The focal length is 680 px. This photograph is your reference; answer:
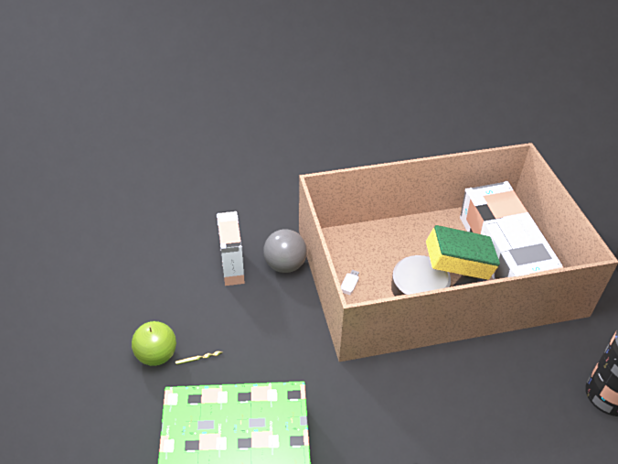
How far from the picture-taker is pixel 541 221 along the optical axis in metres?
1.093

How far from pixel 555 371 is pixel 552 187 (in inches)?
11.07

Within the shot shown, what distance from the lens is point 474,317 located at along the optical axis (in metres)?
0.939

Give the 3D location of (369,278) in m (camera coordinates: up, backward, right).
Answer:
(-0.072, -1.046, 0.093)

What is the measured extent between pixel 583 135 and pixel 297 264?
2.141 ft

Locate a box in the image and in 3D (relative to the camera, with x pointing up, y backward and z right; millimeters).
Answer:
[230,248], at (-24, -977, -113)

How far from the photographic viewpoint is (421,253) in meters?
1.084

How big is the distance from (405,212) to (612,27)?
2.731 feet

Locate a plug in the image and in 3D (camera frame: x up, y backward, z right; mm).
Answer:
(350, 282), at (-76, -1027, 63)

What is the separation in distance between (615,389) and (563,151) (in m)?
0.551

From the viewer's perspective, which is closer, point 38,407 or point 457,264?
point 38,407

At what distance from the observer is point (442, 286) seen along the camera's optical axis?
0.992m

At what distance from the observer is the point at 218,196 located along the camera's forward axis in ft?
3.850

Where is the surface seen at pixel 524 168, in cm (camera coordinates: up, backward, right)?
(10.3, -112.3, 35.2)

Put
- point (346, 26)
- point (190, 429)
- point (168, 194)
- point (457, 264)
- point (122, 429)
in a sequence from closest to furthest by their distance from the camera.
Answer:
point (190, 429) < point (122, 429) < point (457, 264) < point (168, 194) < point (346, 26)

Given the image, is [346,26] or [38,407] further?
[346,26]

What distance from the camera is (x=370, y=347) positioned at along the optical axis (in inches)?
36.80

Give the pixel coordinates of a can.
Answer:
(417, 276)

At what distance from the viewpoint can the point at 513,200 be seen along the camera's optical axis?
1075 millimetres

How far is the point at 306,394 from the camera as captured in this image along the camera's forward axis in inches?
35.67
